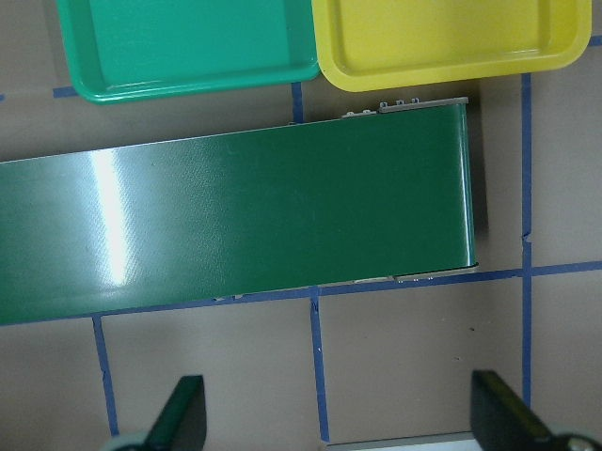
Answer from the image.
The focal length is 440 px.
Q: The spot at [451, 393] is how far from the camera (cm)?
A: 50.8 cm
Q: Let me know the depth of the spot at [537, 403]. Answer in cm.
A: 51.1 cm
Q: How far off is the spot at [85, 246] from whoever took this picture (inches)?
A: 15.9 in
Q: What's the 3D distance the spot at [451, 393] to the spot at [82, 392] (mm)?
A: 428 mm
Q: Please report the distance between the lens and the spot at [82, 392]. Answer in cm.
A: 50.4 cm
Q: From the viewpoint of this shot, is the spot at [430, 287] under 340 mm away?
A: No
